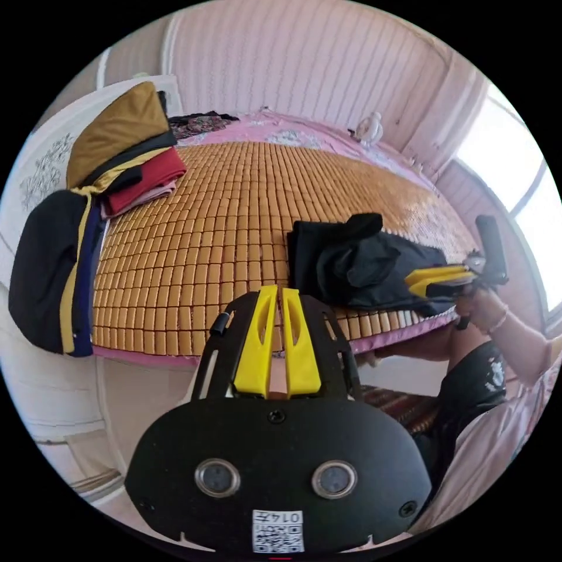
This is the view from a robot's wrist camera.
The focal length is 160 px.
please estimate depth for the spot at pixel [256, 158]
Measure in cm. roughly 57.2 centimetres
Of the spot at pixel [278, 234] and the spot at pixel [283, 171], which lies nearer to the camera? the spot at pixel [278, 234]
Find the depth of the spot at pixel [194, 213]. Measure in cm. roughly 38.8 centimetres
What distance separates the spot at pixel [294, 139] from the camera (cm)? roughly 79.4 centimetres
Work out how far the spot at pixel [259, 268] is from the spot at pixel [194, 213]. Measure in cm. roughly 25.6 centimetres
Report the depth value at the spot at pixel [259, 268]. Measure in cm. roughly 34.3 centimetres
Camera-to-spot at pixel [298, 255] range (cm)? roughly 35.4 centimetres
